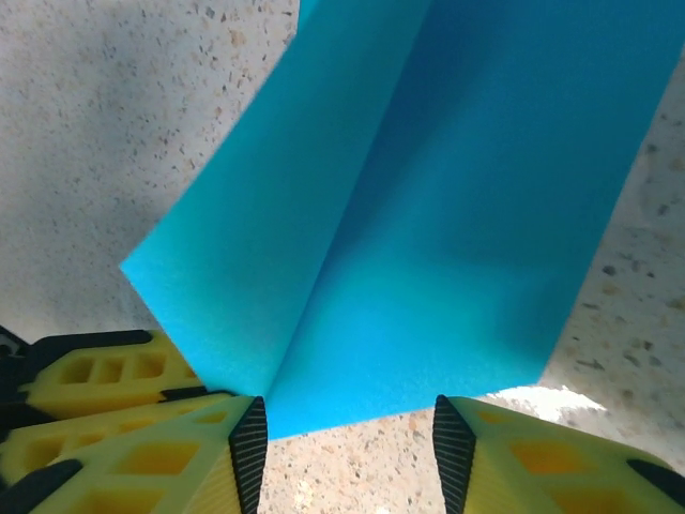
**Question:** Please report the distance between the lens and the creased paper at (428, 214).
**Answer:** 108 mm or so.

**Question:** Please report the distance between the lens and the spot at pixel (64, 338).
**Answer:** 145 mm or so.

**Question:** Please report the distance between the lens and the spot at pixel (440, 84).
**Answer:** 97 mm or so.

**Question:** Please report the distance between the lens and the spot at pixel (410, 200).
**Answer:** 109 mm or so.

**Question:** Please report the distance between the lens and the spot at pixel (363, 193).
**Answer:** 114 mm or so.

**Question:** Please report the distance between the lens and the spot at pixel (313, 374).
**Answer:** 146 mm or so.

